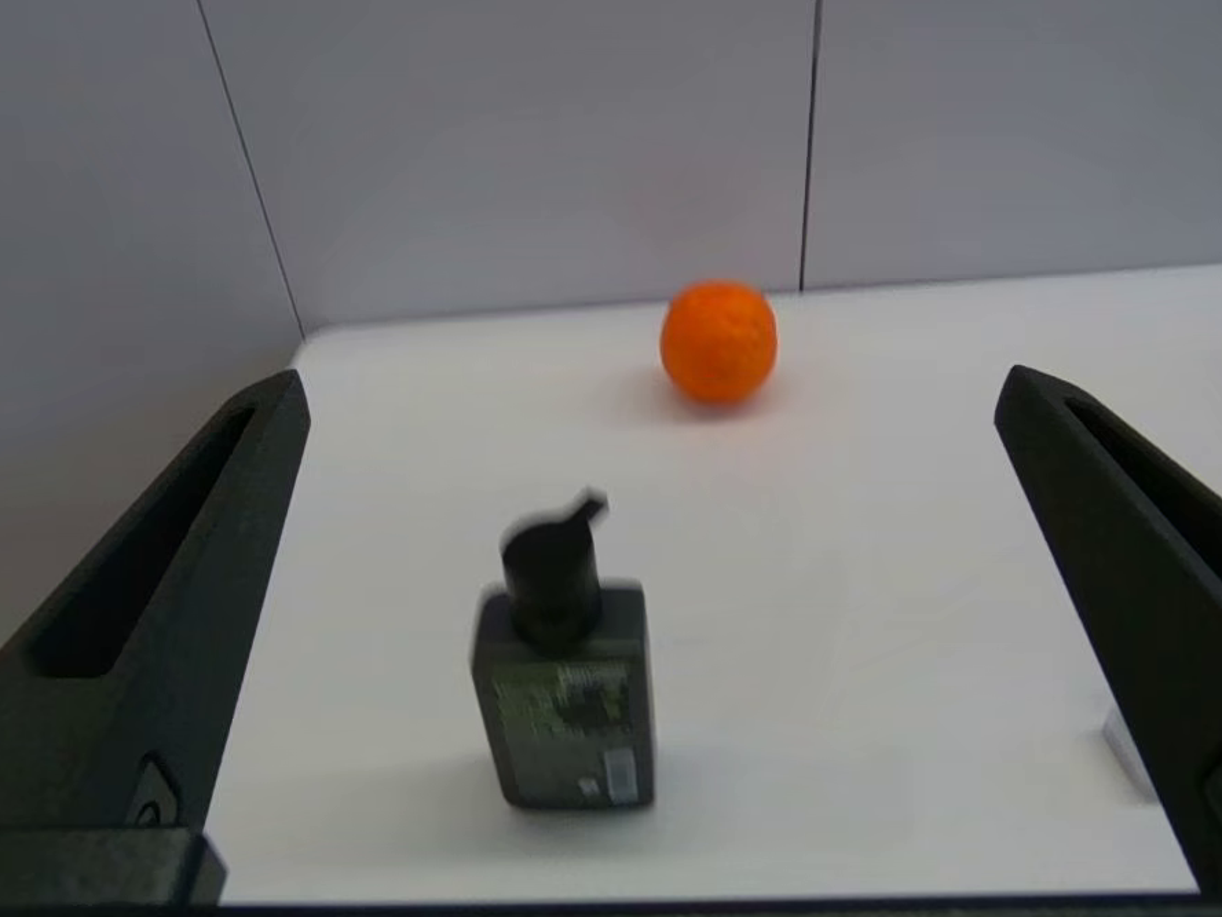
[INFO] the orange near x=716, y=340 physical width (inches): 2.8
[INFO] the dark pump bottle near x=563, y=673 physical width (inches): 2.4
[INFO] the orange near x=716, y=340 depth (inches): 21.4
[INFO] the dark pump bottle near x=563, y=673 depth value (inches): 12.3
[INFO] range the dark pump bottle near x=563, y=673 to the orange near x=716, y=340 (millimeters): 285
